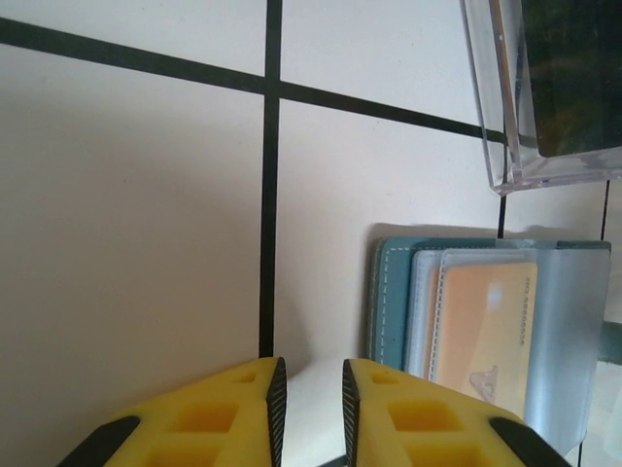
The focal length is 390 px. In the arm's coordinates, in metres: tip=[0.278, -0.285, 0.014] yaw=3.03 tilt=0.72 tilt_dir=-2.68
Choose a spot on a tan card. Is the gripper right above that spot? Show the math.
Tan card: at (487, 299)
Spot straight below the gripper: (300, 366)
Gap right in the picture ≈ 0.062 m
Gap up in the picture ≈ 0.011 m
Picture right, in the arm's axes = (cos(yaw), sin(yaw)) = (cos(3.03), sin(3.03)) = (-0.994, 0.111)
Picture up, in the arm's axes = (-sin(yaw), cos(yaw)) = (-0.111, -0.994)
Move = gap right × picture right + gap up × picture up = 0.062 × (-0.994, 0.111) + 0.011 × (-0.111, -0.994) = (-0.063, -0.004) m
Target = tip + move = (0.278, -0.285) + (-0.063, -0.004) = (0.215, -0.289) m
Length of the move = √((-0.063)² + (-0.004)²) = 0.063 m
Lined up (within 0.02 m)? 0.063 ≥ 0.02, so no
